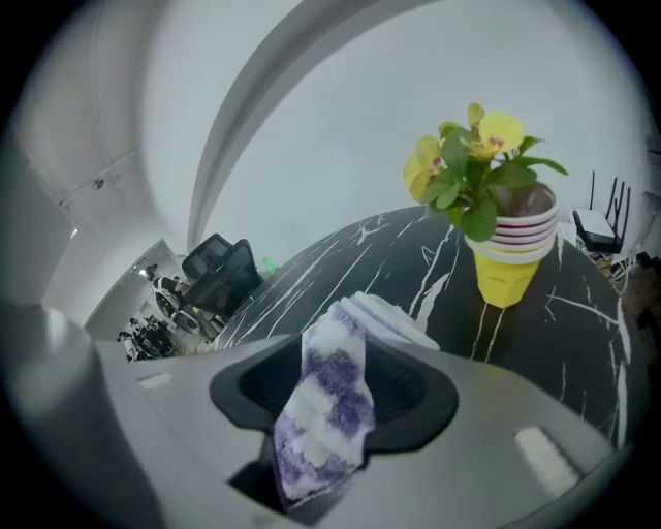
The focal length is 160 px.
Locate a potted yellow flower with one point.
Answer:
[497, 206]

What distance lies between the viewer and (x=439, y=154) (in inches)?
3.75

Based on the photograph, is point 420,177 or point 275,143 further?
point 275,143

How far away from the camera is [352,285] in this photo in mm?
268

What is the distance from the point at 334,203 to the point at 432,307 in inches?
28.74

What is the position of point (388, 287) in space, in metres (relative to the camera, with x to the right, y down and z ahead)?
(0.079, 0.040, 0.215)

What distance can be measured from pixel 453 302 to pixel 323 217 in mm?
800

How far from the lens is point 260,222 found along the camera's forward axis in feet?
3.58

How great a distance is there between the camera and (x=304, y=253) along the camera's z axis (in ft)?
1.78

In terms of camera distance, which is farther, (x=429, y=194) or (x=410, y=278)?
(x=410, y=278)

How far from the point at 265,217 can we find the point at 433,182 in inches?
43.79

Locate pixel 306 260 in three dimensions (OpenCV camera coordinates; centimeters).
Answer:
(-8.5, 0.3, 48.0)

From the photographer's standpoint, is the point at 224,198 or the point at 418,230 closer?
the point at 418,230

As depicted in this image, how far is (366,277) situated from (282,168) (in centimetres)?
79.5

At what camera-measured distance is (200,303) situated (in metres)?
0.65

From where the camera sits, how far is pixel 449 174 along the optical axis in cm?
9.1

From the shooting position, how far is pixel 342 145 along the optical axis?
1.915 feet

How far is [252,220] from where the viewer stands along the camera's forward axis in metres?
1.11
